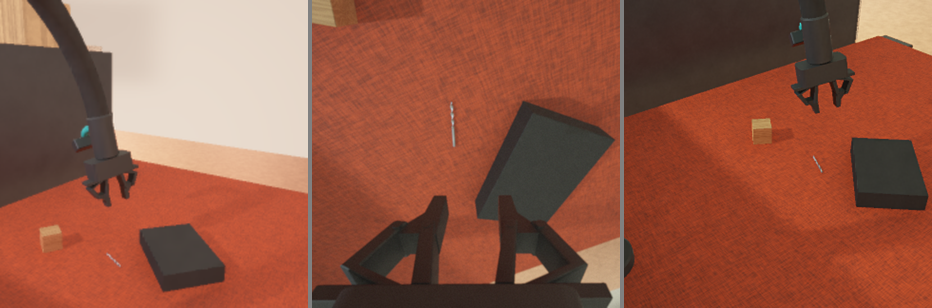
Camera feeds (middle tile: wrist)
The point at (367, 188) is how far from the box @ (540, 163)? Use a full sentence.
The direct distance between the box @ (540, 163) and the point at (367, 188) works out to 8.8 inches.
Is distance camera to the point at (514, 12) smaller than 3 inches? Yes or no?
No
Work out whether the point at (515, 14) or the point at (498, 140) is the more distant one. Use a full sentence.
Between the point at (515, 14) and the point at (498, 140), the more distant from the lens is the point at (498, 140).
